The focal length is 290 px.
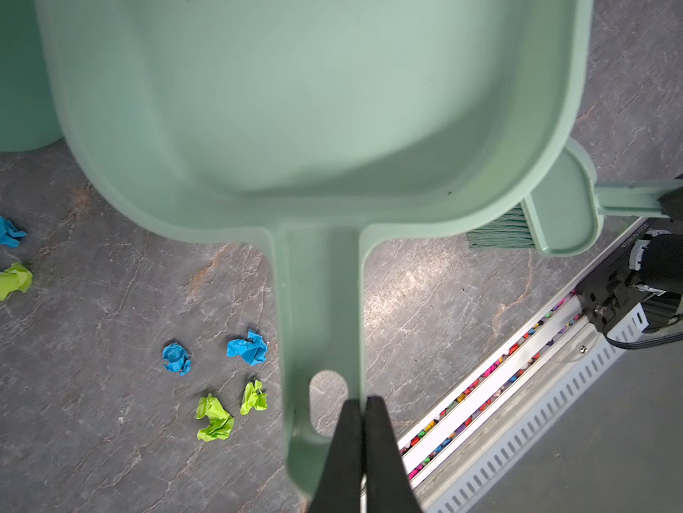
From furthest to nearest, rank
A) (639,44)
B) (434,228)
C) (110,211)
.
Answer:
(639,44) > (110,211) > (434,228)

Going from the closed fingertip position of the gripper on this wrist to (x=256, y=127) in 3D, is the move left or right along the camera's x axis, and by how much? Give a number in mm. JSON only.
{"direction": "left", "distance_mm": 33}

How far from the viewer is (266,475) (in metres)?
0.290

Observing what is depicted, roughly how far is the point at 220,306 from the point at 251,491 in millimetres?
176

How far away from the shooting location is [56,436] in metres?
0.254

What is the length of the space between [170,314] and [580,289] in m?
0.438

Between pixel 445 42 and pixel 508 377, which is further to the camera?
pixel 508 377

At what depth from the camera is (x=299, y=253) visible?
3.43 inches

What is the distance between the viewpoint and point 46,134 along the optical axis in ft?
0.670

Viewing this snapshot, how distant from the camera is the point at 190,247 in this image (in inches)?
9.91

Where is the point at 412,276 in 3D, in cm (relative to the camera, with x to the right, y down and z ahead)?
(7.2, 1.9, 28.9)

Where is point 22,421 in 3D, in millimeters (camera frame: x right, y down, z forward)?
(-256, 124, 248)

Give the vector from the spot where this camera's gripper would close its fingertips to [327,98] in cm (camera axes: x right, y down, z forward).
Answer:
(-0.9, -9.8, 0.0)

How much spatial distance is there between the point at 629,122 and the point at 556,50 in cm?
37.8

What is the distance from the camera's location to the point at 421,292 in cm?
29.3

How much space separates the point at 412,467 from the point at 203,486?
21.4 cm

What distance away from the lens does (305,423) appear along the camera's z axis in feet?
0.315

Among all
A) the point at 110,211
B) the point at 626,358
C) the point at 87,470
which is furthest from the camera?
the point at 626,358

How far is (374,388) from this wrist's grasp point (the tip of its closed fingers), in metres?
0.220

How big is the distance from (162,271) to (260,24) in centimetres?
21.7

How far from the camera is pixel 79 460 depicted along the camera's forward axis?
260 millimetres

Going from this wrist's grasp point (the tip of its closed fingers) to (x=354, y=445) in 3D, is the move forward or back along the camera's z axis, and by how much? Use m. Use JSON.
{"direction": "back", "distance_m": 0.021}

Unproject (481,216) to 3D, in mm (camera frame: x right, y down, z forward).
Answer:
(37, -10, 75)

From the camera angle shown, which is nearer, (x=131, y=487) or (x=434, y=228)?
(x=434, y=228)

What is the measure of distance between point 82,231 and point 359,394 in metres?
0.261

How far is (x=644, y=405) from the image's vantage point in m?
0.372

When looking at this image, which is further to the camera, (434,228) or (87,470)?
(87,470)
